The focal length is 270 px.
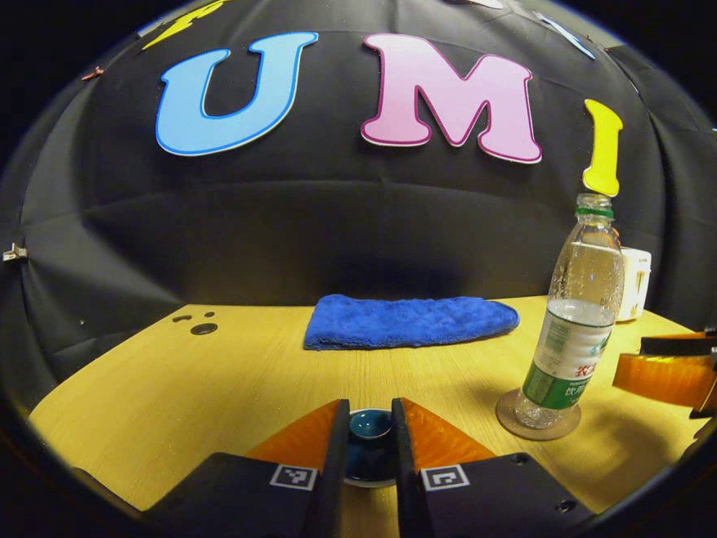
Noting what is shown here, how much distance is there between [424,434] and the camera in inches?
3.65

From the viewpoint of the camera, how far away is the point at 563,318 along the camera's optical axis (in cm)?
13.9

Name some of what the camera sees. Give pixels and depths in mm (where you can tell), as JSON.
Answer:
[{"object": "round coaster", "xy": [536, 428], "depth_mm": 145}, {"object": "clear water bottle", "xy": [577, 310]}, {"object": "folded blue cloth", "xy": [410, 320], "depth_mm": 420}, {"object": "dark teal teacup lid", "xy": [369, 428], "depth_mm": 112}]

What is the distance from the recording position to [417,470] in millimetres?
64

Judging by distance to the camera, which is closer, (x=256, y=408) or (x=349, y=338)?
(x=256, y=408)

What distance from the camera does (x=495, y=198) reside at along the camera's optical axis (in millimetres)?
420

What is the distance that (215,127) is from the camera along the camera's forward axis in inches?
13.03

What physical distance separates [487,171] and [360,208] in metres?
0.247

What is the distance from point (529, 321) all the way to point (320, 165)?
0.487 meters

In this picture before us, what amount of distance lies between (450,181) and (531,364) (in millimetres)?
357

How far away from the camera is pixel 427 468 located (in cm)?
6.5

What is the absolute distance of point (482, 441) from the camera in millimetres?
156

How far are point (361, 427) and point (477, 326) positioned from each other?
30.8 centimetres

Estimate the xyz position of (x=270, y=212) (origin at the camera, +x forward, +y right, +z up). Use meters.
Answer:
(0.422, -0.153, 0.113)

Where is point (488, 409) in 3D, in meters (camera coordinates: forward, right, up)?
(0.201, 0.131, -0.159)

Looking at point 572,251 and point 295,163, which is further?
point 295,163

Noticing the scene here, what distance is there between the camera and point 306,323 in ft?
1.511

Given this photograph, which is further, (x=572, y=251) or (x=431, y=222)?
(x=431, y=222)
